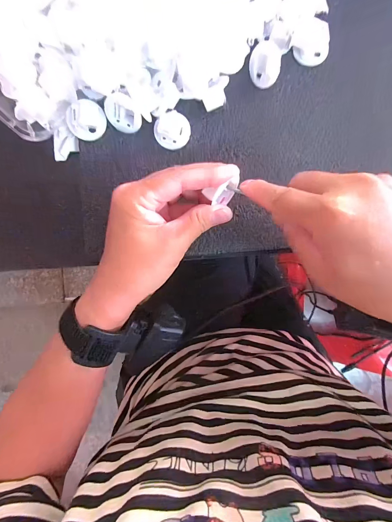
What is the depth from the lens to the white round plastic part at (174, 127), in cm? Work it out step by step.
Edges: (173, 109), (173, 150)
Actual size across the line of sight ~ 3.8 cm
Size in pixels = 150 - 109 = 41 px
Focal length ~ 270 px
Depth = focal length * actual size / size in pixels = 270 * 3.8 / 41 = 25.0 cm
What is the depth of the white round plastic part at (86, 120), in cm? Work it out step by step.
Edges: (86, 99), (86, 141)
Actual size across the line of sight ~ 3.8 cm
Size in pixels = 141 - 99 = 42 px
Depth = focal length * actual size / size in pixels = 270 * 3.8 / 42 = 24.4 cm
